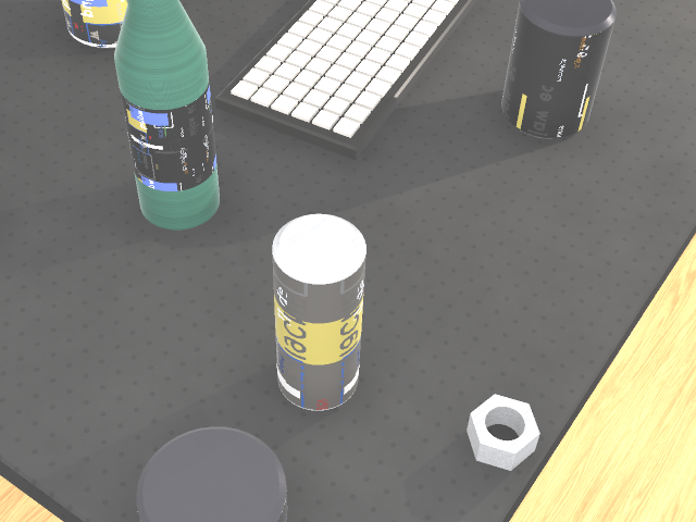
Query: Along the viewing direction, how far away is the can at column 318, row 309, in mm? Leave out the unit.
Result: 579
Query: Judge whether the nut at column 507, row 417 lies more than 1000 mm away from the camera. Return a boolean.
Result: False
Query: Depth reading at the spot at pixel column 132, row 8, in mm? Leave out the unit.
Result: 641
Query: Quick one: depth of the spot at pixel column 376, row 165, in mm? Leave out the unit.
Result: 815
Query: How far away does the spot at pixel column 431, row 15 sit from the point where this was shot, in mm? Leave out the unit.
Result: 923
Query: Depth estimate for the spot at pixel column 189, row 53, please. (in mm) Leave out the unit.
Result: 662
